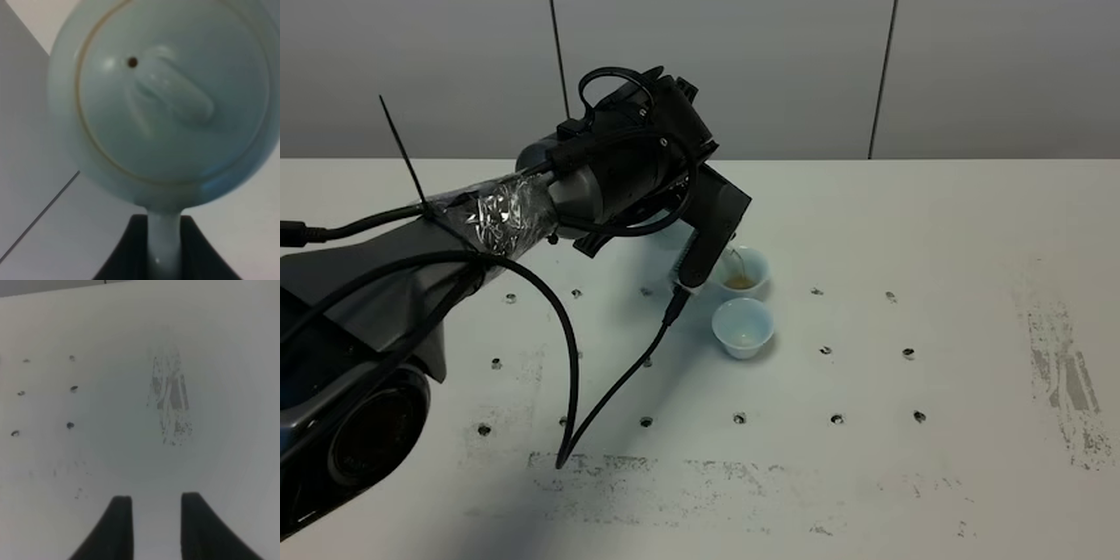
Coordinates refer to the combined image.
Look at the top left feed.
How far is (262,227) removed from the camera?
0.874 ft

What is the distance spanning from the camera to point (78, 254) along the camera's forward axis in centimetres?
43.5

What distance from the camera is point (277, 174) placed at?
0.223 metres

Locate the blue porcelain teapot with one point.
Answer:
[169,99]

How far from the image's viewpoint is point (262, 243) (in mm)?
278

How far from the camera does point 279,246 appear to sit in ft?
0.883

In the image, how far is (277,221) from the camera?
254 millimetres
